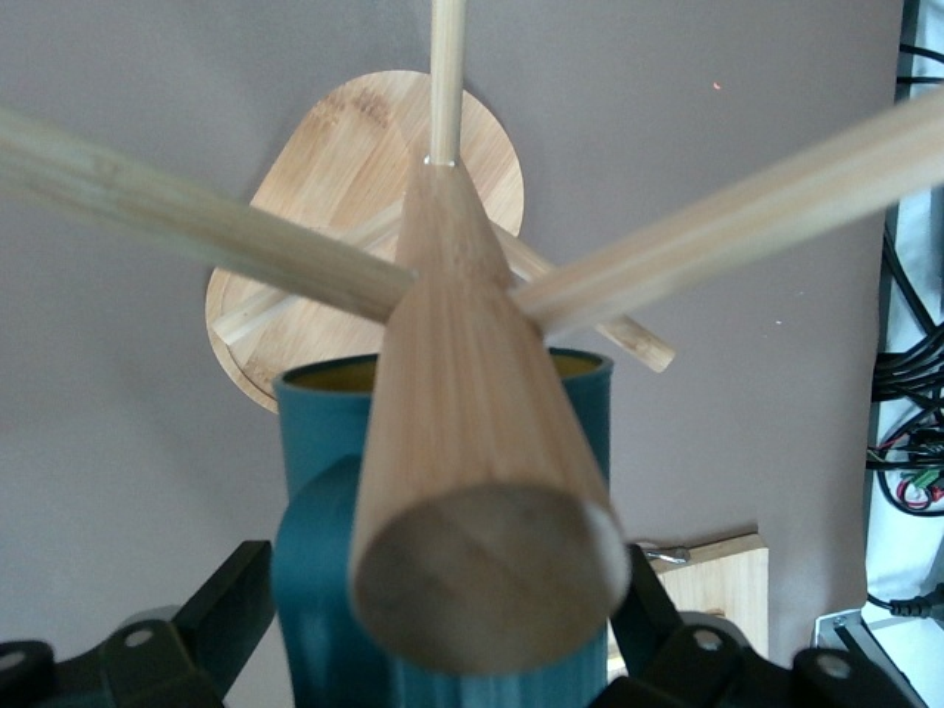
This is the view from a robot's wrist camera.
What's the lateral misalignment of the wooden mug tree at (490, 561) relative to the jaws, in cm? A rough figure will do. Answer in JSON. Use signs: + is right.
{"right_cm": 1}
